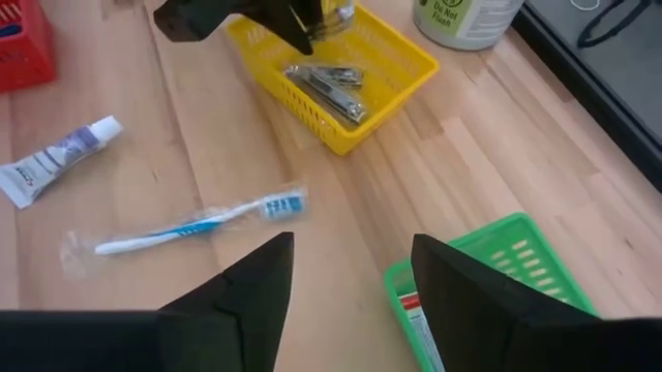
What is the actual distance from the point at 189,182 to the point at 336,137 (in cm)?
12.9

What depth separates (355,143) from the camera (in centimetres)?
28.1

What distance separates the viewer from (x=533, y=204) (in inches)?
11.61

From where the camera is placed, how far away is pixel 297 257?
0.860 ft

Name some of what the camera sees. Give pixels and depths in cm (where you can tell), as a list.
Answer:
- green basket (519, 246): 23.6 cm
- white tube (416, 310)

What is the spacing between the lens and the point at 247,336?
0.208 feet

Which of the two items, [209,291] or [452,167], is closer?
[209,291]

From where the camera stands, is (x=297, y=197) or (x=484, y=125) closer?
(x=297, y=197)

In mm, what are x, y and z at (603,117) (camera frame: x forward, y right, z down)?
(332, 275, -70)

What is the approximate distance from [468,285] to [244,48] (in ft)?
0.889

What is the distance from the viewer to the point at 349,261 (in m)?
0.263

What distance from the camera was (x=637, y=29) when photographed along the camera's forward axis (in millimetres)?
1635

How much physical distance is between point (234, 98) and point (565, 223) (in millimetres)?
320

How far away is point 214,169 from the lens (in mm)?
289

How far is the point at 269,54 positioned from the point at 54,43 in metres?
0.221

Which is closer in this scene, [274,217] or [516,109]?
[274,217]

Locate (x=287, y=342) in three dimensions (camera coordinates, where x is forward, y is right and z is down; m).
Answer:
(0.236, -0.029, 0.109)

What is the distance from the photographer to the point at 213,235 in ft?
0.870
